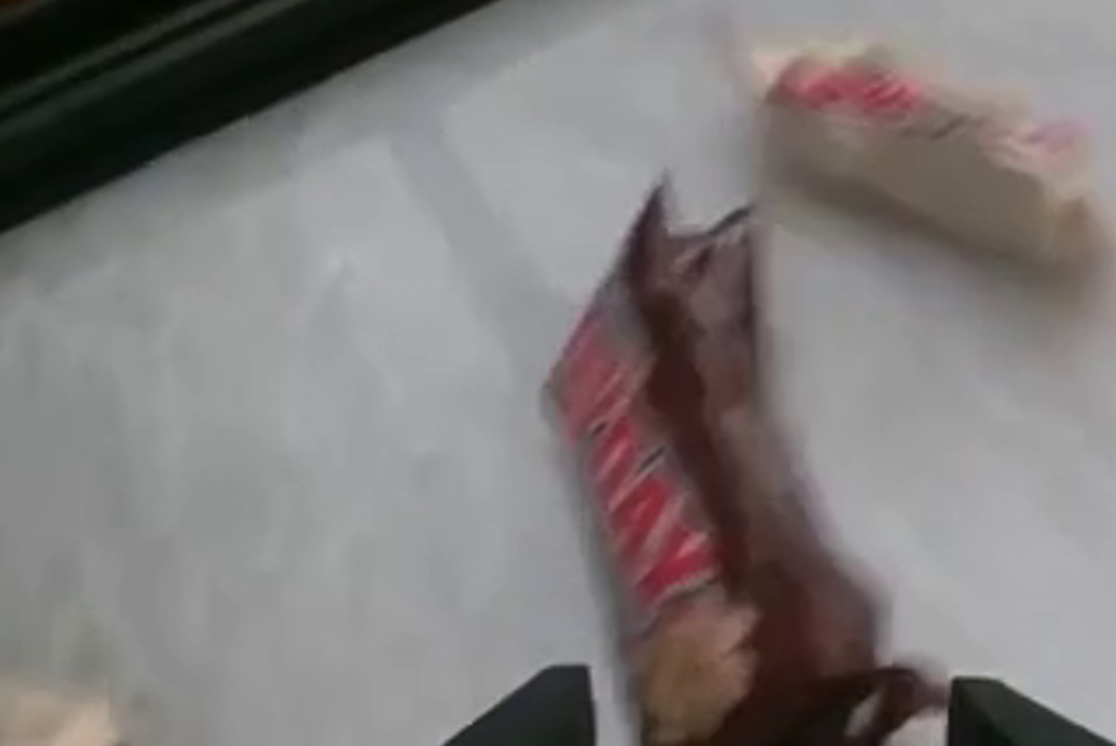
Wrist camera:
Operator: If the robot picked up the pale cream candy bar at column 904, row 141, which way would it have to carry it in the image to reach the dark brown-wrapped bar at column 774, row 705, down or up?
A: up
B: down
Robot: B
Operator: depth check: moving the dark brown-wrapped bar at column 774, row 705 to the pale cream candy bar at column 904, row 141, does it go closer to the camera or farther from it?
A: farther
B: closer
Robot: A
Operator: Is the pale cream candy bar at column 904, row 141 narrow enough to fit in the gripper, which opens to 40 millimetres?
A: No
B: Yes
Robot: B
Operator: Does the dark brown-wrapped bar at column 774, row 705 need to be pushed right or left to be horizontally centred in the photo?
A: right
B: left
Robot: B
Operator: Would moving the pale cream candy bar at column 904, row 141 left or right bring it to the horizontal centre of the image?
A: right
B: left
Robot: B
